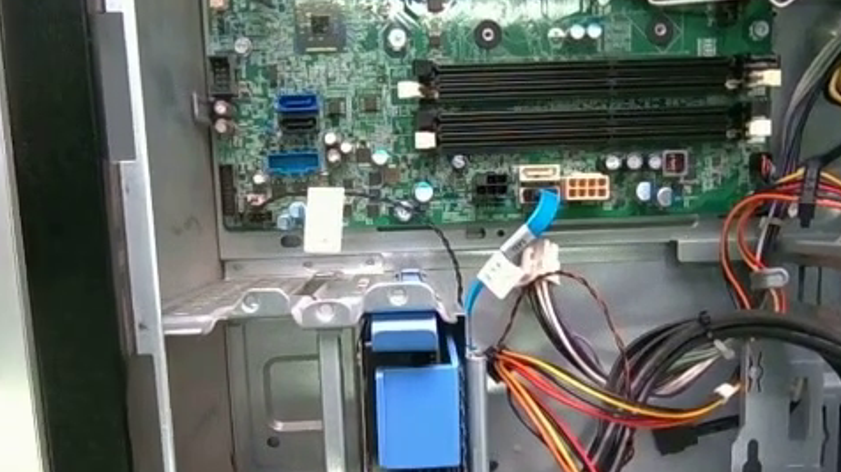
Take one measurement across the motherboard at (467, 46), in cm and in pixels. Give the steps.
Real span ≈ 24.2 cm
Edges: (209, 50), (769, 43)
Apparent span = √((769 − 209)² + (50 − 43)²) = 560 px
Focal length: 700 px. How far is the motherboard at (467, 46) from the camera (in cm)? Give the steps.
Depth = focal length × real span ÷ apparent span = 700 × 24.2 ÷ 560 = 30.2 cm
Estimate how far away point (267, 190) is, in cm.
30.3
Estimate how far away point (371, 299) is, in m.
0.171
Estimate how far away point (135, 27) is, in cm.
15.3
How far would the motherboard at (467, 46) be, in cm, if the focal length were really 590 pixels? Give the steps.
Depth = focal length × real span ÷ apparent span = 590 × 24.2 ÷ 560 = 25.5 cm
